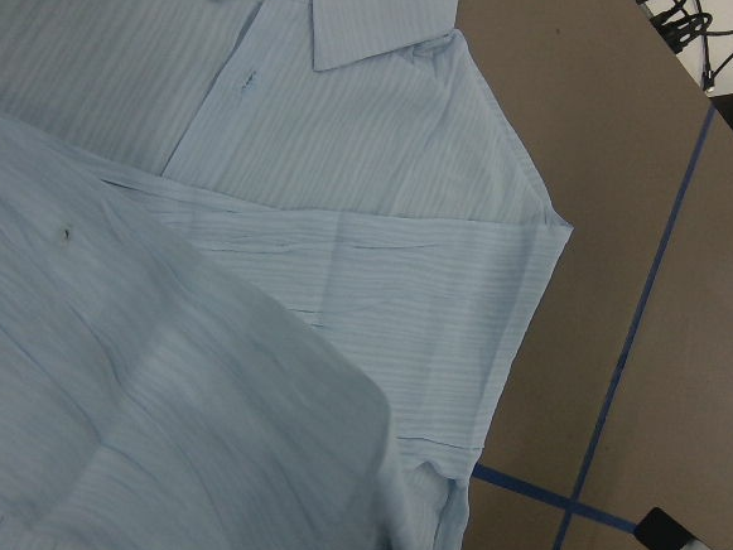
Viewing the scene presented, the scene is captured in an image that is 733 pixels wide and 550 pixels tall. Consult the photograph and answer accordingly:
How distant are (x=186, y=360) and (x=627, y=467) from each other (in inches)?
17.88

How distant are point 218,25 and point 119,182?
96 mm

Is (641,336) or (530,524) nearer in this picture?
(530,524)

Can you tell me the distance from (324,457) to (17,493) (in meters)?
0.14

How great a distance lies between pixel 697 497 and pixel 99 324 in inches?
24.78

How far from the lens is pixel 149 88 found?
285 mm

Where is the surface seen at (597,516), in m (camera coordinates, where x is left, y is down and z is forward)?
(-0.205, 0.215, 0.521)

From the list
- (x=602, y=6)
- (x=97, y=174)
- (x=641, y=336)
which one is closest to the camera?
(x=97, y=174)

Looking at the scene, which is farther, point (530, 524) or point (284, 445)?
point (530, 524)

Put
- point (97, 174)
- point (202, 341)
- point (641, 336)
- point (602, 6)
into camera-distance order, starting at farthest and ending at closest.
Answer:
point (641, 336), point (602, 6), point (97, 174), point (202, 341)

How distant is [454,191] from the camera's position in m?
0.40

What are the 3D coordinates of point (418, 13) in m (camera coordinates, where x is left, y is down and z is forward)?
(-0.032, -0.160, 0.359)

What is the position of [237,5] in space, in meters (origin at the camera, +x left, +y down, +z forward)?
(0.067, -0.141, 0.306)

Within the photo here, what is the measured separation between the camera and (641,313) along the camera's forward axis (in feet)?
1.76

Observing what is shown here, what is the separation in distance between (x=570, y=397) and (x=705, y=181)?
0.884ft

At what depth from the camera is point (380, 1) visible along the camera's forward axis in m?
0.35

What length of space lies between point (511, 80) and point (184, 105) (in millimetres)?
239

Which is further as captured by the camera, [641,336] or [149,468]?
[641,336]

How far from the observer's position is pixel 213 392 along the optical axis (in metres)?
0.24

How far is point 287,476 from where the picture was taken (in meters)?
0.22

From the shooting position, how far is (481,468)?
43.7 centimetres

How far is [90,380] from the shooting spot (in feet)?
0.83

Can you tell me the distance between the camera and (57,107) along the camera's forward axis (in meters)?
0.26
